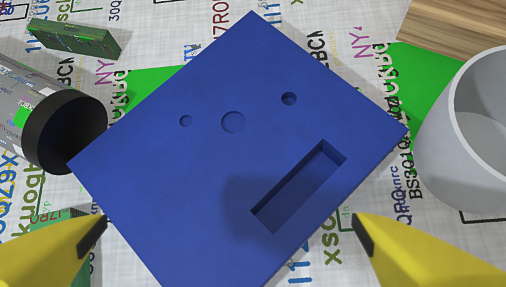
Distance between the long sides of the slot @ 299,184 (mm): 22
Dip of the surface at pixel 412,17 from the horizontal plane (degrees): 90
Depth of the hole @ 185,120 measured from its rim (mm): 3
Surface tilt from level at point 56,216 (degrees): 0
